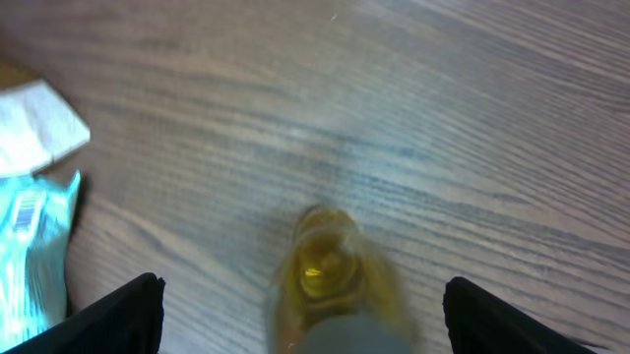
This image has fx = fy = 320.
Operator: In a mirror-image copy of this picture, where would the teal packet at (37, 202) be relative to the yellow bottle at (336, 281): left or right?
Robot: right
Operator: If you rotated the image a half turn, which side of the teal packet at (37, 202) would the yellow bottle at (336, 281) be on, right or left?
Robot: left
